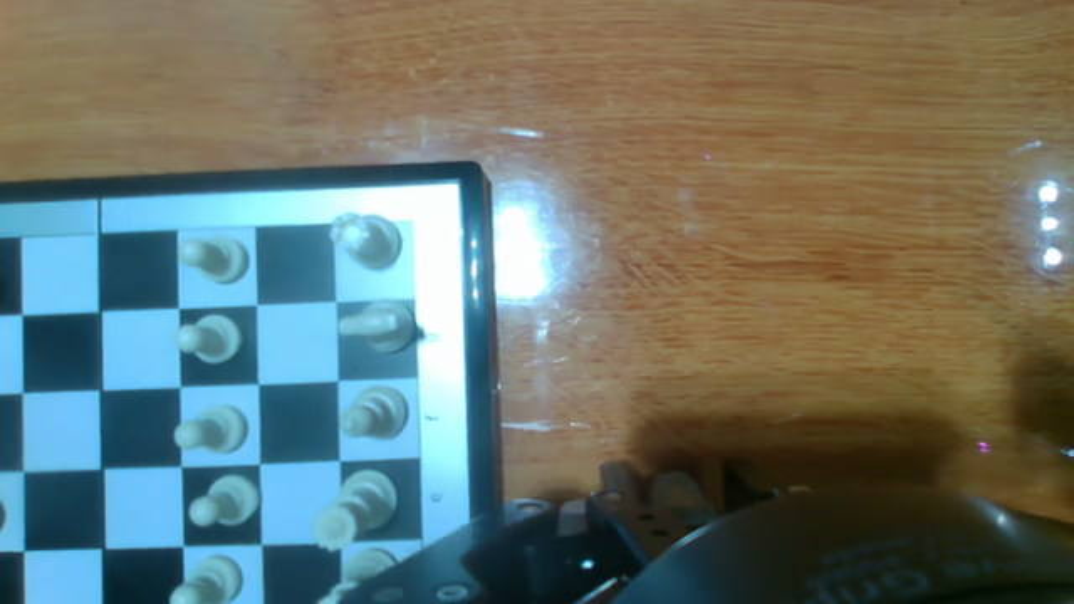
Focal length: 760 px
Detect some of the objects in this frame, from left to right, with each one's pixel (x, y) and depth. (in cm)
black and white chessboard: [193, 368]; 21.8 cm
white chess pawn: [215, 339]; 20.8 cm
white chess pawn: [218, 428]; 21.3 cm
white chess pawn: [220, 259]; 21.0 cm
white chess pawn: [230, 500]; 21.0 cm
white chess pawn: [366, 564]; 21.3 cm
white chess pawn: [368, 500]; 20.7 cm
white chess pawn: [375, 242]; 20.3 cm
white chess pawn: [380, 411]; 21.1 cm
white chess pawn: [388, 328]; 19.2 cm

